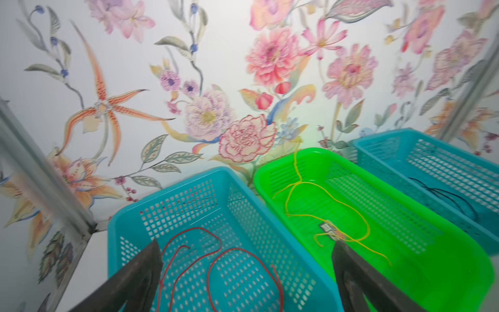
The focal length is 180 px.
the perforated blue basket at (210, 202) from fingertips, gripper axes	Left: 3.7 inches, then down: 8.8 inches, then forward: 11.2 inches.
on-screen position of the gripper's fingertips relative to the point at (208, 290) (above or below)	Above.
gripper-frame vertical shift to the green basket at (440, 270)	Down: 9.1 inches.
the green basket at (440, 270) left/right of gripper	Right.
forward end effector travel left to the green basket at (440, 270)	5.0 inches.
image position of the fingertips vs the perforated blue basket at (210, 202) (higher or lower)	Lower.
